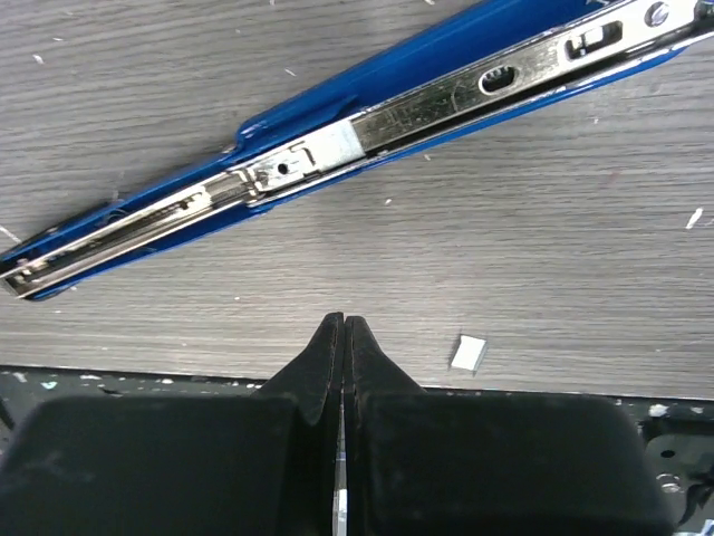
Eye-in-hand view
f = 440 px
What depth does the camera see the spot at pixel (675, 201) at? -> ~15.5 cm.
distance from the spot at pixel (190, 97) to the spot at pixel (75, 487)? -> ~16.3 cm.
Which is farther from the spot the photo was taken from, the spot at pixel (431, 139) or the spot at pixel (176, 193)? -> The spot at pixel (176, 193).
Distance of the spot at pixel (75, 487) from the lens? -> ~3.0 cm.
Depth order question: does the spot at pixel (190, 97) come after the spot at pixel (81, 366) going away from the camera? -> No.
How far does the camera sit from the spot at pixel (222, 216)? -> ~16.1 cm.
